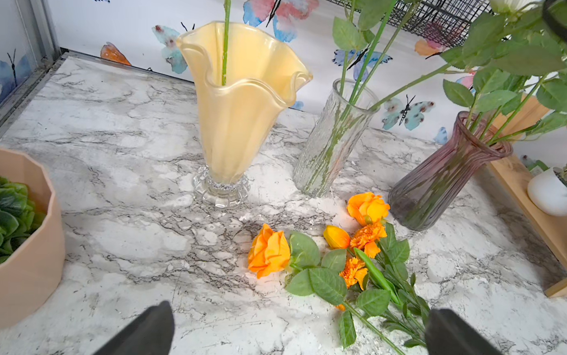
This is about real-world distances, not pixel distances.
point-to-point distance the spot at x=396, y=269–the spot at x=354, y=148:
28.1 cm.
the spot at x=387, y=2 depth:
32.4 cm.
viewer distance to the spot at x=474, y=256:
53.7 cm.
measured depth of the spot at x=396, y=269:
43.9 cm.
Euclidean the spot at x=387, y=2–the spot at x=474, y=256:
48.4 cm.
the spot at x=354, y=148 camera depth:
63.5 cm.
